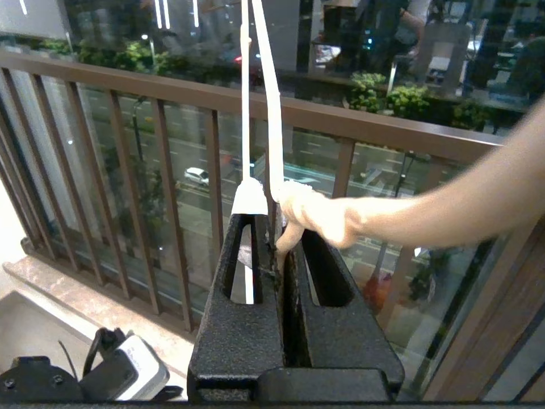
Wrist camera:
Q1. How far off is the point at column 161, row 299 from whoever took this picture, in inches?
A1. That's 45 inches.

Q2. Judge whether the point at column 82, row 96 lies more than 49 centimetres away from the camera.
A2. Yes.

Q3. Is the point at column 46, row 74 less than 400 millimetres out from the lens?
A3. No.

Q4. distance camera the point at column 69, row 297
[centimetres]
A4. Approximately 125 centimetres.

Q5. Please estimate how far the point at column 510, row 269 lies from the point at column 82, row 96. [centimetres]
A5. I get 89 centimetres.

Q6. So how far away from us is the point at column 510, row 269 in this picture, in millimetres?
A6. Around 546 millimetres.

